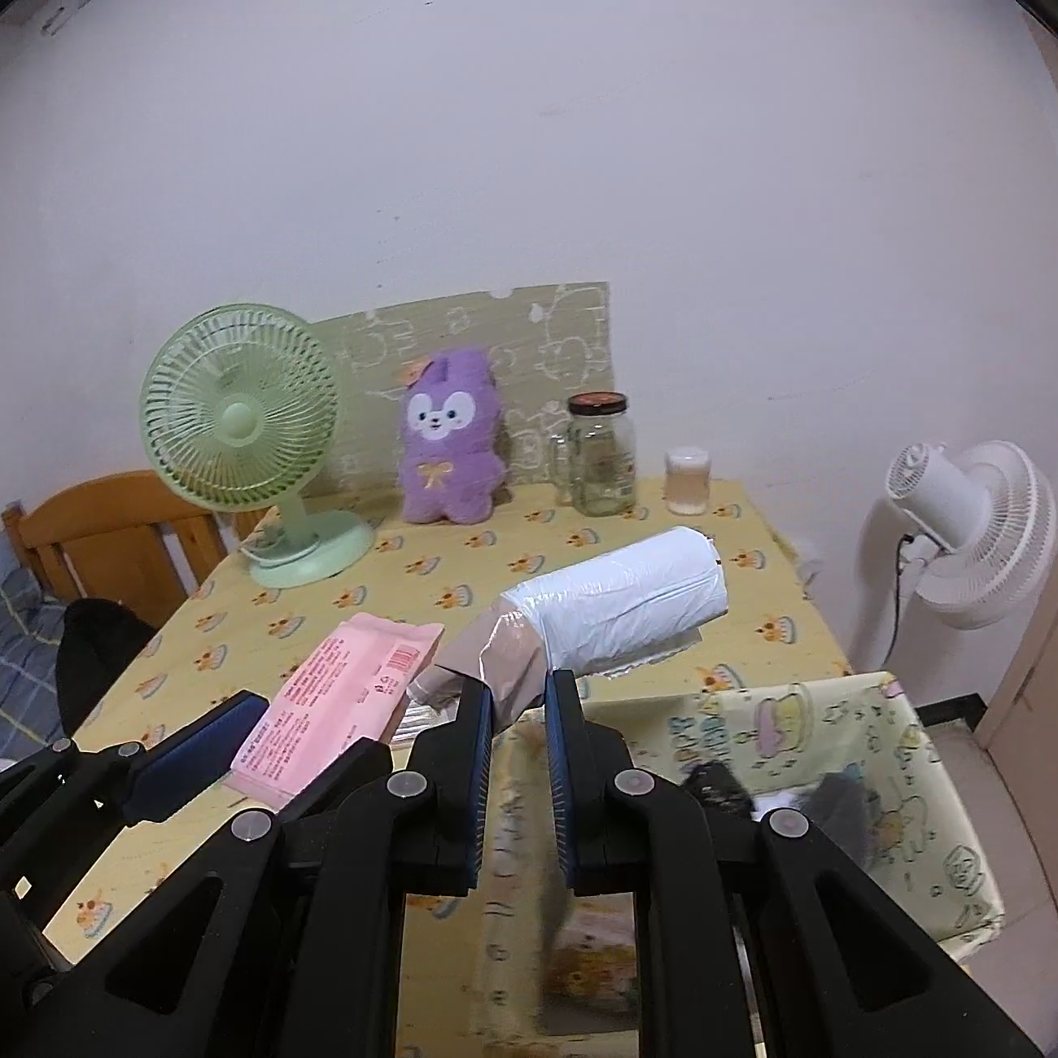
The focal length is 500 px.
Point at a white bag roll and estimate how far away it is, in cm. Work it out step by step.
Location: (618, 604)
Edge pixels: (415, 699), (718, 561)
Apparent size = √((718 - 415)² + (699 - 561)²) = 333 px
Actual size ≈ 9.2 cm
Distance from the camera = focal length · actual size / apparent size = 500 · 9.2 / 333 = 13.8 cm
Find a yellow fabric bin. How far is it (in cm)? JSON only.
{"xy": [885, 732], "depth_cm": 19.2}
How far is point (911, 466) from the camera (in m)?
0.516
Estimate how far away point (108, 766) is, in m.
0.091
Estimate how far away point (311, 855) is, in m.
0.065
